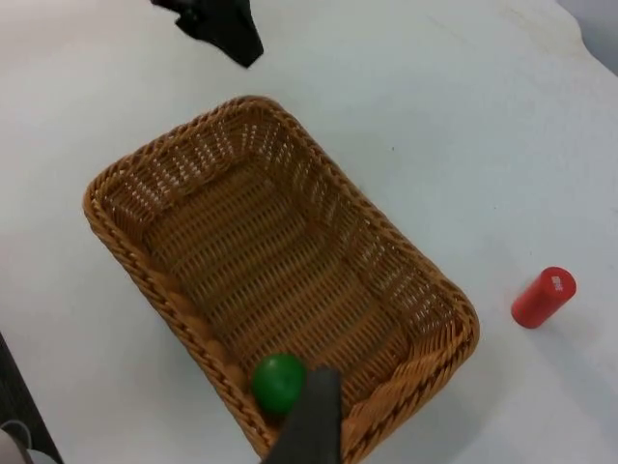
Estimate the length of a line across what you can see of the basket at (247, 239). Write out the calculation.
True size ≈ 29.7 cm
Edge pixels: (178, 127), (398, 424)
Size in the image = √((398 − 178)² + (424 − 127)²) = 370 px
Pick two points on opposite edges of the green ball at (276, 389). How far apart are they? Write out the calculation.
True size ≈ 4.2 cm
Edge pixels: (270, 413), (285, 354)
Size in the image = √((285 − 270)² + (413 − 354)²) = 61 px
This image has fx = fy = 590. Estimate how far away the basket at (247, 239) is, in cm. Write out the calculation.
Distance from the camera = focal length × true size / size in the image = 590 × 29.7 / 370 = 47.4 cm
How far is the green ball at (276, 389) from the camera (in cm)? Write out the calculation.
Distance from the camera = focal length × true size / size in the image = 590 × 4.2 / 61 = 40.6 cm
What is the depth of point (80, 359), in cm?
46.5
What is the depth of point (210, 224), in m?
0.524
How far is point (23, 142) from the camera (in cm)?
55.9
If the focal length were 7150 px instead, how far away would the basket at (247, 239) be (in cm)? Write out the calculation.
Distance from the camera = focal length × true size / size in the image = 7150 × 29.7 / 370 = 573.9 cm
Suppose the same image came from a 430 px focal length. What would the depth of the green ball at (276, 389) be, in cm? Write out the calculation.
Distance from the camera = focal length × true size / size in the image = 430 × 4.2 / 61 = 29.6 cm
